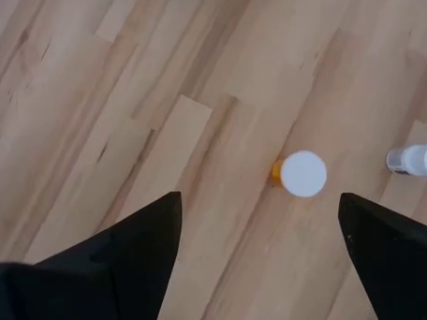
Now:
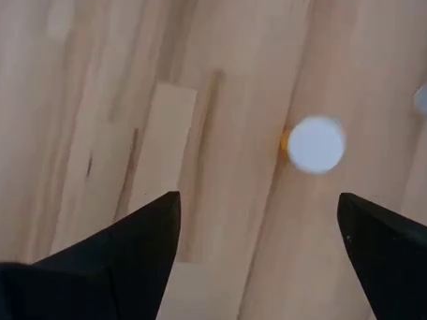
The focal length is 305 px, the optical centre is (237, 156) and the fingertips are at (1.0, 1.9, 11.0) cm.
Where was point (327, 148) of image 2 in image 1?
[313, 177]
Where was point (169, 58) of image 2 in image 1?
[196, 77]
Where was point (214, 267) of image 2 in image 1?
[191, 266]
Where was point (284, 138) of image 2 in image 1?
[276, 165]
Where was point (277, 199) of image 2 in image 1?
[259, 216]
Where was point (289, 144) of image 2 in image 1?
[282, 170]
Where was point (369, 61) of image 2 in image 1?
[356, 119]
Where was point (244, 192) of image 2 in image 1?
[232, 205]
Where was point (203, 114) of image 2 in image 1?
[213, 130]
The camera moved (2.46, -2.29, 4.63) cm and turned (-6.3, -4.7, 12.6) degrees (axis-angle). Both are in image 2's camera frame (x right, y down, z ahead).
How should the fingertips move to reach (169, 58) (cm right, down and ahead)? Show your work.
In image 1: (196, 77)
Lens distortion: small
With the camera's turn undone = (196, 77) rotated by (6.3, 4.7, -12.6) degrees = (200, 50)
Disparity in x = 200 - 169 = 31 px
Pixels from centre = 200 - 237 = -37 px
Depth = (focal length * move right - pixels from centre * move ahead) / disparity = (305 * 2.46 - (-37) * 4.63) / 31 = (750.3 - (-171.31)) / 31 = 921.61 / 31 = 29.7 cm
Right of the camera = (x - centre x) * depth / focal length = (169 - 237) * 29.7 / 305 = -6.6 cm
Down from the camera = (y - centre y) * depth / focal length = (58 - 156) * 29.7 / 305 = -9.5 cm
From the fingertips = (right, down, depth) - fingertips = (-6.6, -9.5, 29.7) - (1.0, 1.9, 11.0) = (-7.6, -11.4, 18.7) cm
Between the fingers? no
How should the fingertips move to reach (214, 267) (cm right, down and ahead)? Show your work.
In image 1: (191, 266)
Lens distortion: small
With the camera's turn undone = (191, 266) rotated by (6.3, 4.7, -12.6) degrees = (238, 233)
Disparity in y = 233 - 267 = -34 px
Pixels from centre = 233 - 156 = 77 px
Depth = (focal length * move down - pixels from centre * move ahead) / disparity = (305 * (-2.29) - 77 * 4.63) / (-34) = (-698.45 - 356.51) / (-34) = -1054.96 / (-34) = 31.0 cm
Right of the camera = (x - centre x) * depth / focal length = (214 - 237) * 31.0 / 305 = -2.3 cm
Down from the camera = (y - centre y) * depth / focal length = (267 - 156) * 31.0 / 305 = 11.3 cm
From the fingertips = (right, down, depth) - fingertips = (-2.3, 11.3, 31.0) - (1.0, 1.9, 11.0) = (-3.3, 9.4, 20.0) cm
Between the fingers? no
